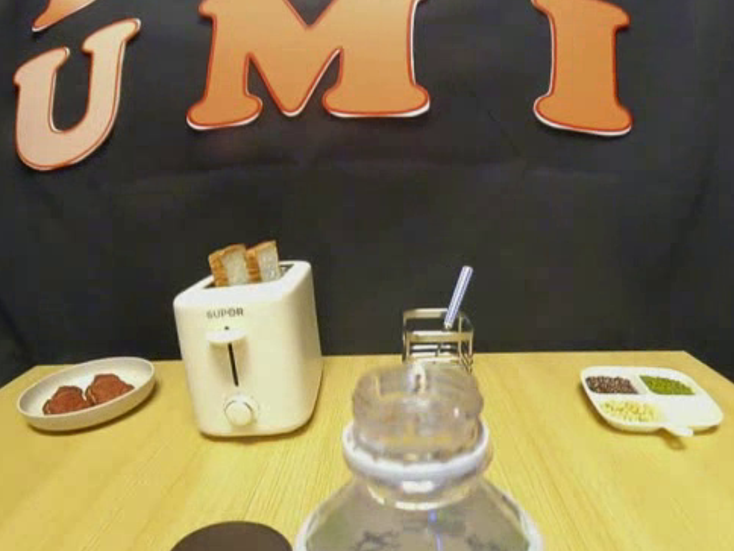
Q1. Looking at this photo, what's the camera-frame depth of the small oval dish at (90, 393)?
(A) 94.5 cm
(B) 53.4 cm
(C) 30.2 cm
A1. B

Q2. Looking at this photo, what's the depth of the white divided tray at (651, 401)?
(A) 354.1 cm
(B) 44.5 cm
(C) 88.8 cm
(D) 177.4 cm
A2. B

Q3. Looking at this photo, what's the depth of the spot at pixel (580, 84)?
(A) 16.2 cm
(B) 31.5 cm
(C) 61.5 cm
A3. C

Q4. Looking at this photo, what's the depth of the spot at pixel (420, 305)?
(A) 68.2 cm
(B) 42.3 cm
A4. A

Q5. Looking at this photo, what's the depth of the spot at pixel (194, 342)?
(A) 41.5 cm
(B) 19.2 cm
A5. A

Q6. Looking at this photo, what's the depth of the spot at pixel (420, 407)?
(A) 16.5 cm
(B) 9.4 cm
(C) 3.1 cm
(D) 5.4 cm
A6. B

